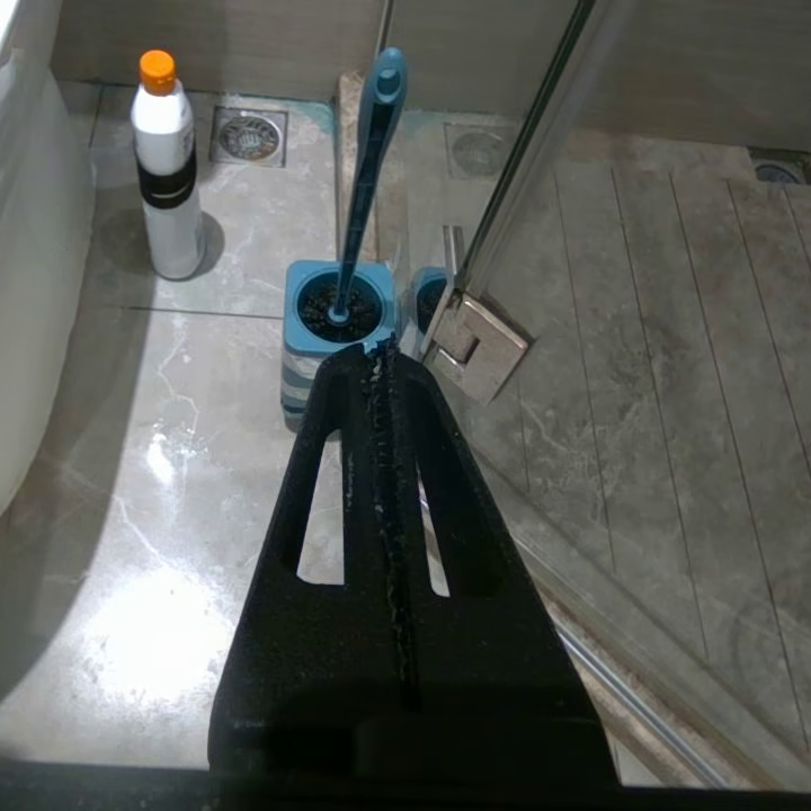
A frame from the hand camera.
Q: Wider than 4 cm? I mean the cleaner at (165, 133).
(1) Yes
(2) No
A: 1
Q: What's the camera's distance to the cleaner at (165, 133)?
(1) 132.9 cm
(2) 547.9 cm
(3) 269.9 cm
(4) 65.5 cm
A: 4
